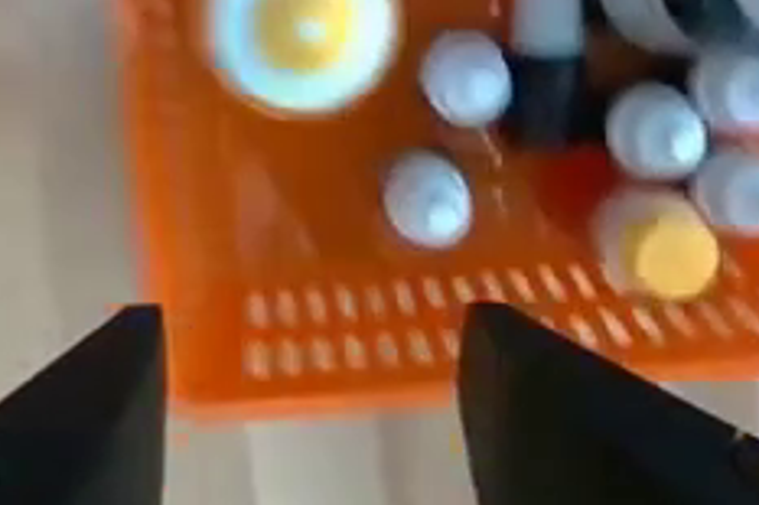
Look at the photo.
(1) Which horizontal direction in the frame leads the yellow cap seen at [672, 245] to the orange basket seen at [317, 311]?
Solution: left
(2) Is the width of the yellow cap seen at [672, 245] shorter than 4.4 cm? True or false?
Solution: True
